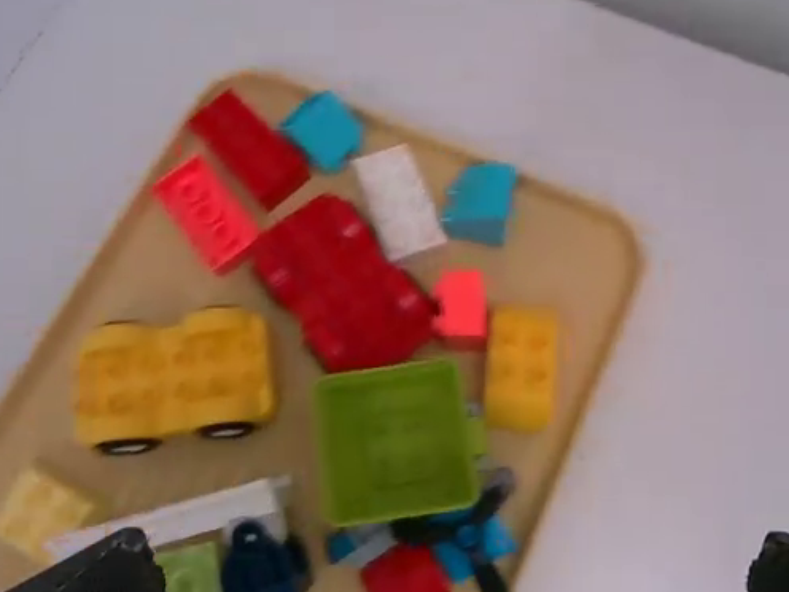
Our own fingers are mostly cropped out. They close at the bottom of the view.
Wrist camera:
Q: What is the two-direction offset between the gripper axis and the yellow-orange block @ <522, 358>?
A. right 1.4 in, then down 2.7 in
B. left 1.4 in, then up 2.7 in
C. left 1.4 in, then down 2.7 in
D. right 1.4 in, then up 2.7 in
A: A
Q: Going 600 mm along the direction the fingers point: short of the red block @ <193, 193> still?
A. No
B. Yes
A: A
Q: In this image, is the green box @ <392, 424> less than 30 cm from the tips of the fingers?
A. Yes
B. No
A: A
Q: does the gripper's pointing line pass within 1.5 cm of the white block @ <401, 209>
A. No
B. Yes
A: A
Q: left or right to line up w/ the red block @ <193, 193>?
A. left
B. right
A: A
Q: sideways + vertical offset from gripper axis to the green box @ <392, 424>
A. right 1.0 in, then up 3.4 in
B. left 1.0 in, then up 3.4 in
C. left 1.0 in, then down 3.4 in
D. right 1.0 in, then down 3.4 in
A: C
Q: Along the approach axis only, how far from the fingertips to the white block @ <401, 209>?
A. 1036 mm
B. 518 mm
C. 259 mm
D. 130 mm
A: C
